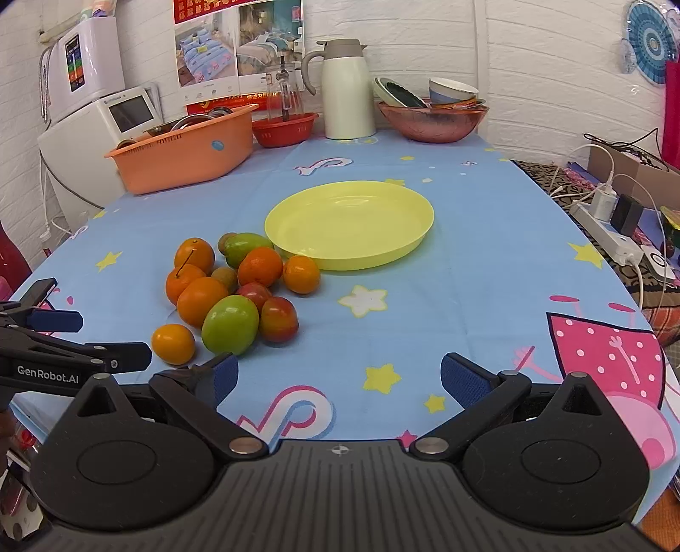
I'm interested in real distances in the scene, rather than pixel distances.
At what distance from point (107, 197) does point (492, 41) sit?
1.183 meters

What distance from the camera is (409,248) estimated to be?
28.0cm

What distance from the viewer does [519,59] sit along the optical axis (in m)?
0.604

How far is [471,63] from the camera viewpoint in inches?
25.33

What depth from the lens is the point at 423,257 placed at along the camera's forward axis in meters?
0.290

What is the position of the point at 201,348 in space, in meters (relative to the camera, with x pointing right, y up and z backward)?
(-0.106, -0.055, -0.220)

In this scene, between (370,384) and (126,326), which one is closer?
(370,384)

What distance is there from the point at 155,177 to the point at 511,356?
25.58 inches

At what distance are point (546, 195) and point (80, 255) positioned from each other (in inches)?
29.09

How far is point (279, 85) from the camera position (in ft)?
2.110

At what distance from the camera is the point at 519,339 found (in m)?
0.201

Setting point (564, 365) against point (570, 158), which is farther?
point (570, 158)

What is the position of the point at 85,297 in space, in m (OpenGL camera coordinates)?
(-0.309, -0.026, -0.292)

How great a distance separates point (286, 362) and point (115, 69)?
1027 mm

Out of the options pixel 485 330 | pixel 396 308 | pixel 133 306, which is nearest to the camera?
pixel 485 330

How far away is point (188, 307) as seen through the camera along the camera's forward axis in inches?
8.49

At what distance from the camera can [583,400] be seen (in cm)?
6.4

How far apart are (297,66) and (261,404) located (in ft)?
2.536

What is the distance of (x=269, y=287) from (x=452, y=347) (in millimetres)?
160

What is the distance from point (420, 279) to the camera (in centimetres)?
26.6

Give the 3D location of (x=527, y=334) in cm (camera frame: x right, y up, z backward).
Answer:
(13.8, -4.3, -20.3)

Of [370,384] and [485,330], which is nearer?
[370,384]

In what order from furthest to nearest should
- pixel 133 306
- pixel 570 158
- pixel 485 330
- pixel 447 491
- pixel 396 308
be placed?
1. pixel 570 158
2. pixel 133 306
3. pixel 396 308
4. pixel 485 330
5. pixel 447 491
